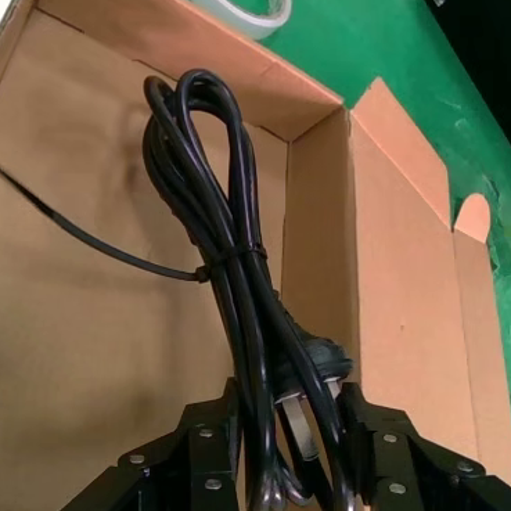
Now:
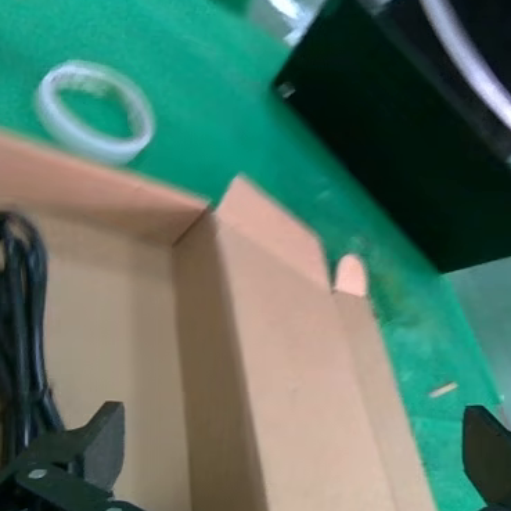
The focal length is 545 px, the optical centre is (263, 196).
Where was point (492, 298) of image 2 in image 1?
out of view
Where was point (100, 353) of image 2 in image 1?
hidden
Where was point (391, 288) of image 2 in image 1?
out of view
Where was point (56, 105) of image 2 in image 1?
out of view
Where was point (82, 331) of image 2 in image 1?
hidden
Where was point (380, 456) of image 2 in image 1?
[473, 416]
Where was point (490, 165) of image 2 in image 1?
out of view
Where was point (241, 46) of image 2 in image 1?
out of view
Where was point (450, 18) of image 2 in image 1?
out of view
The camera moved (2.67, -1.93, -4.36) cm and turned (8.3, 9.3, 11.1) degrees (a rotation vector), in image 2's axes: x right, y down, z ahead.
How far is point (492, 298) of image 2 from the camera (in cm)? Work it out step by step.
Same point in image 1: out of view, so can't triangulate
Depth by eye ≈ 271.9 cm
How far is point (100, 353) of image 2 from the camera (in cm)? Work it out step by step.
Same point in image 1: hidden, so can't triangulate
Depth by eye ≈ 31.3 cm
